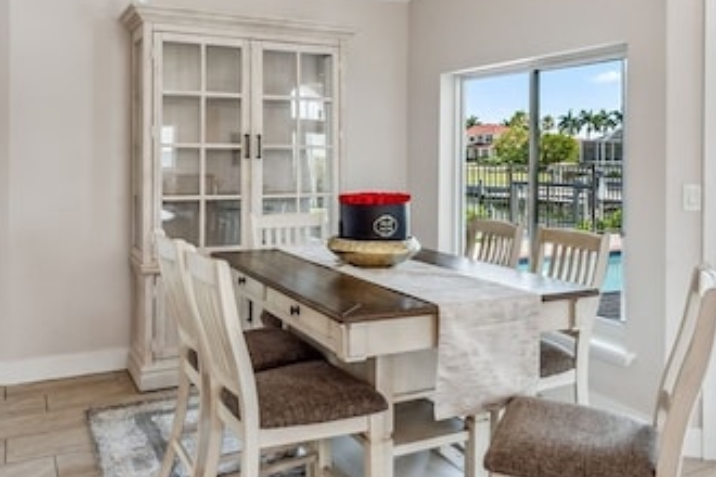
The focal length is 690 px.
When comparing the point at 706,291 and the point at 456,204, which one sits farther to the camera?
the point at 456,204

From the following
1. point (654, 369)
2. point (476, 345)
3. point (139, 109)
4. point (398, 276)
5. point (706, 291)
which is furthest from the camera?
point (139, 109)

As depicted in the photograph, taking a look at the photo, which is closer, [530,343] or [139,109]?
[530,343]

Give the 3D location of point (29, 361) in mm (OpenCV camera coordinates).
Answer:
(-1819, 661, 3955)

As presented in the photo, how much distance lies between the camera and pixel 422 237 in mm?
4749

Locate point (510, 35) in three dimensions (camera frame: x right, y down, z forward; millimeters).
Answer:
(863, -1145, 3740)

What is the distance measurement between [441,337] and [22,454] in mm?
2073

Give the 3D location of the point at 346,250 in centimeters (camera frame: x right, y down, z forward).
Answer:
(-4, 4, 257)

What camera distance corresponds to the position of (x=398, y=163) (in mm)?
4833

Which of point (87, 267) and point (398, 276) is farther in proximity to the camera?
point (87, 267)

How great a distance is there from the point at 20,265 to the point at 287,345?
1.99m

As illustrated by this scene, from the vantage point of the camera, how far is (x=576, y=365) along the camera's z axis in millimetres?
2555

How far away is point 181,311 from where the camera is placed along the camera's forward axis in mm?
2518

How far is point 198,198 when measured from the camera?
3.92 meters

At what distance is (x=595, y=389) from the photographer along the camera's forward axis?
11.2 ft

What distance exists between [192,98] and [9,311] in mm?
1535

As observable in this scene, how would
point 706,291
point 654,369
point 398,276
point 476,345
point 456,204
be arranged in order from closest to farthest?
point 706,291
point 476,345
point 398,276
point 654,369
point 456,204

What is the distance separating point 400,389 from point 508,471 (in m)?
0.53

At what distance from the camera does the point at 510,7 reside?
3719 millimetres

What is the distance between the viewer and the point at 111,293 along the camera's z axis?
4092 millimetres

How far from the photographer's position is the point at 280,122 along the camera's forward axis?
4087 millimetres

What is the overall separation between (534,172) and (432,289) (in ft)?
6.70

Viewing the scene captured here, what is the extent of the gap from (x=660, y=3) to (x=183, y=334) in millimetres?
2381
